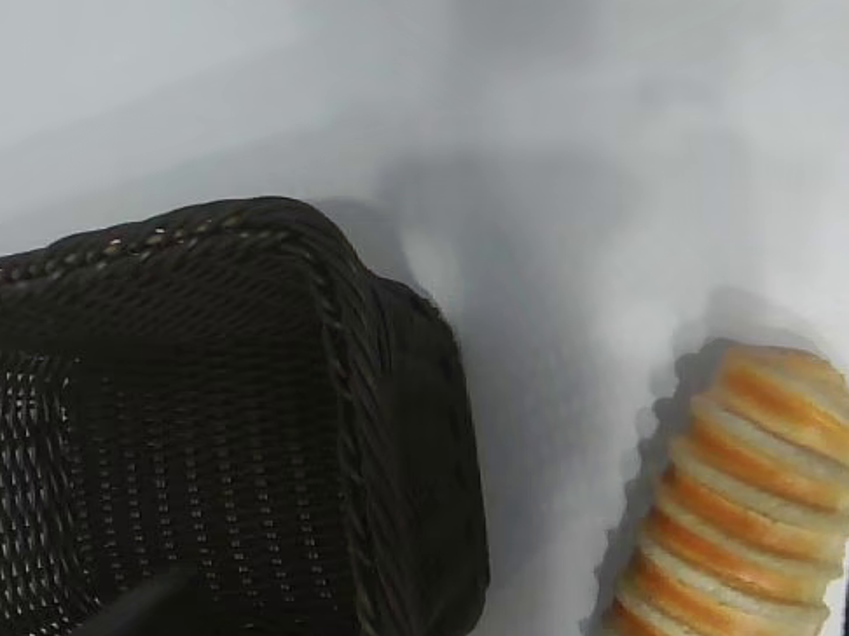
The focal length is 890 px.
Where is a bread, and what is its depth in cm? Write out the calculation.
Pixel: (732, 566)
Edge pixels: (636, 532), (829, 609)
Span in the image = √((829 - 636)² + (609 - 532)²) = 208 px
Real span ≈ 6.1 cm
Depth = focal length · real span / span in the image = 890 · 6.1 / 208 = 26.1 cm
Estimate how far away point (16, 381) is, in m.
0.395
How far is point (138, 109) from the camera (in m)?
0.398
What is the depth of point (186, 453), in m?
0.384
